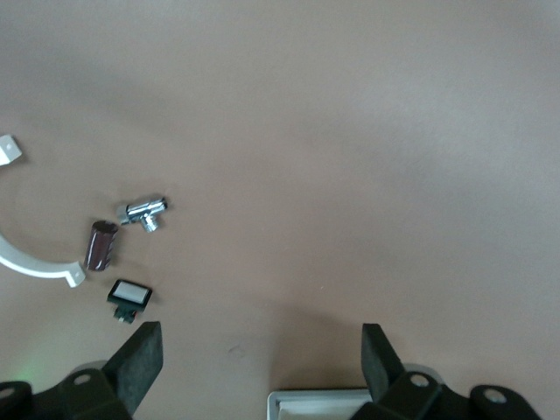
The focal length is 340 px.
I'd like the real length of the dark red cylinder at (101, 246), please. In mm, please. Around 67 millimetres long.
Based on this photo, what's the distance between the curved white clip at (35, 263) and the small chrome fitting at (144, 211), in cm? Straight line: 17.9 centimetres.
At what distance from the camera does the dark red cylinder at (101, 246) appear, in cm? The camera is 42.1 centimetres from the dark red cylinder at (101, 246).
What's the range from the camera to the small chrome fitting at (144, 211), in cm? The small chrome fitting at (144, 211) sits about 40.9 centimetres away.
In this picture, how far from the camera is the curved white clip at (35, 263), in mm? About 445 millimetres.
